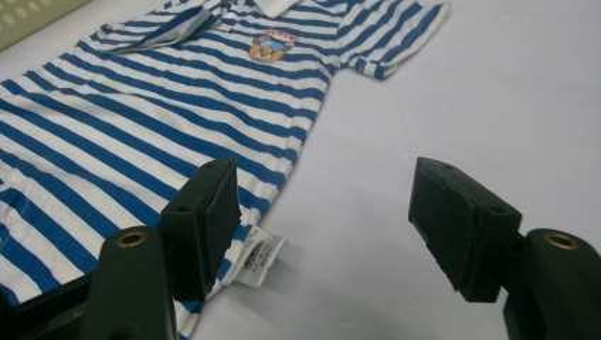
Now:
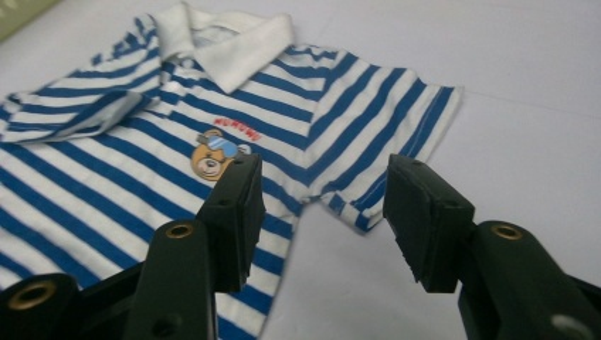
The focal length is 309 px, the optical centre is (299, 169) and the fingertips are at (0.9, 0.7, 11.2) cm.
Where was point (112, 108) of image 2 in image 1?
[186, 24]
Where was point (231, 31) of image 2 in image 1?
out of view
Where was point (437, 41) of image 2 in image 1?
out of view
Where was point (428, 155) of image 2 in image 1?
[424, 42]
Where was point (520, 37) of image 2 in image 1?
out of view
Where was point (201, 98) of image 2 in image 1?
[253, 22]
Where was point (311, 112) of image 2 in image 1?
[337, 23]
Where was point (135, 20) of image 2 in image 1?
out of view
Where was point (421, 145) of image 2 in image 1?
[420, 34]
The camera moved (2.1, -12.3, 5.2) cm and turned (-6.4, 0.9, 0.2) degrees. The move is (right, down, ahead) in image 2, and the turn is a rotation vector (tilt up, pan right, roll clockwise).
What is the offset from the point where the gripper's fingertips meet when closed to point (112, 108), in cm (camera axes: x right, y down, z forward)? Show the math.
In image 1: (186, 24)
Lens distortion: small
Without the rotation = (186, 24) rotated by (6.4, -0.9, -0.2) degrees = (173, -21)
Disparity in y = -21 − 108 = -129 px
Pixels from centre = -21 − 169 = -190 px
Depth = (focal length × move down − pixels from centre × move ahead) ÷ disparity = (309 × (-12.3) − (-190) × 5.2) ÷ (-129) = (-3800.7 − (-988)) ÷ (-129) = -2812.7 ÷ (-129) = 21.8 cm
Right of the camera = (x − centre x) × depth ÷ focal length = (112 − 299) × 21.8 ÷ 309 = -13.2 cm
Down from the camera = (y − centre y) × depth ÷ focal length = (108 − 169) × 21.8 ÷ 309 = -4.3 cm
From the fingertips = (right, down, depth) − fingertips = (-13.2, -4.3, 21.8) − (0.9, 0.7, 11.2) = (-14.1, -5.0, 10.6) cm
If I closed now, would that point be between the fingertips? no
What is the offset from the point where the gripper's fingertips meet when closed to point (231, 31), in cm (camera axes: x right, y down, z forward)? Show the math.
In image 1: out of view, so can't triangulate
Depth ≈ 25.4 cm
Right of the camera = (x − centre x) × depth ÷ focal length = (231 − 299) × 25.4 ÷ 309 = -5.6 cm
Down from the camera = (y − centre y) × depth ÷ focal length = (31 − 169) × 25.4 ÷ 309 = -11.3 cm
From the fingertips = (right, down, depth) − fingertips = (-5.6, -11.3, 25.4) − (0.9, 0.7, 11.2) = (-6.5, -12.0, 14.2) cm
If I closed now, would that point be between the fingertips? no
